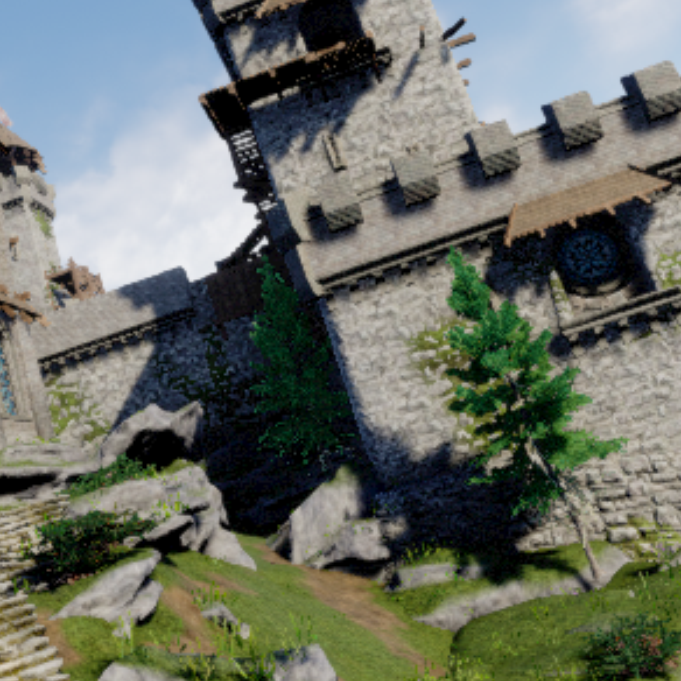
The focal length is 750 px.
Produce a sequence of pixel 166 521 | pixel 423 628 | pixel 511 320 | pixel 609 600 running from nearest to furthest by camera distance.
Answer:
pixel 166 521, pixel 609 600, pixel 423 628, pixel 511 320

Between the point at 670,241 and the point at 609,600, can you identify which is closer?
the point at 609,600

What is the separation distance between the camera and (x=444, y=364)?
27.6 metres

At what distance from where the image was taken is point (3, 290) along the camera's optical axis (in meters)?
30.8

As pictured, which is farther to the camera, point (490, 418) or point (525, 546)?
point (490, 418)

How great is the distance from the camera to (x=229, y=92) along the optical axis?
33.7m

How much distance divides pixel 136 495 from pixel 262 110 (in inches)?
924

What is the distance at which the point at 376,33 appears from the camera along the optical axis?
117ft

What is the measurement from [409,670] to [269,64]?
28442mm

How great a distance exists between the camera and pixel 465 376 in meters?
24.1

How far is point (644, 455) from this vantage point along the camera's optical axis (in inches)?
1032

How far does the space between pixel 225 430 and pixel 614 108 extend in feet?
82.2

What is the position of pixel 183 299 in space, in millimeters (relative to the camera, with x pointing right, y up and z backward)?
(-9187, 2393, -42342)

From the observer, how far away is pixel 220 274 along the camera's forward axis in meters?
42.8

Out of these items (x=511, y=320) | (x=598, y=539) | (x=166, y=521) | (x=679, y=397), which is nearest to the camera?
(x=166, y=521)

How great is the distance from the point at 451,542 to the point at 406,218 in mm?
11729

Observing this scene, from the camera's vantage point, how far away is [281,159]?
35285mm

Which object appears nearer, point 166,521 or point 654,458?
point 166,521

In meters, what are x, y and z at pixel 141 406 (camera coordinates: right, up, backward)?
(-11.57, -3.78, -42.08)

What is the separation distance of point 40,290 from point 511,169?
53383mm

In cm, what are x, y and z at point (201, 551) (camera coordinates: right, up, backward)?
(-413, -616, -2163)

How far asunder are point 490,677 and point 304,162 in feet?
80.1

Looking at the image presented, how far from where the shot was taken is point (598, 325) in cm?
2679
